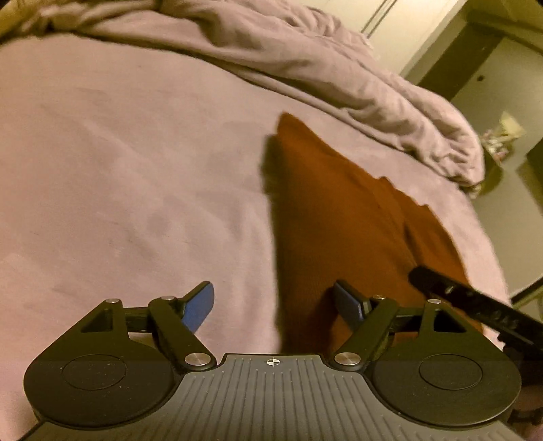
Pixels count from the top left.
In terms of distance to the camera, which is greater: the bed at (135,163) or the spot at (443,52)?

the spot at (443,52)

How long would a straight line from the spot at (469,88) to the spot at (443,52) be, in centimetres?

101.5 cm

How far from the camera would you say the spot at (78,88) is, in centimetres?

21.7 cm

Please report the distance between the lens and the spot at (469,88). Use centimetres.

191.6 cm

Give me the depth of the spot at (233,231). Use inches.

8.2 in

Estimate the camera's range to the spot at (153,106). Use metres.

0.255 m

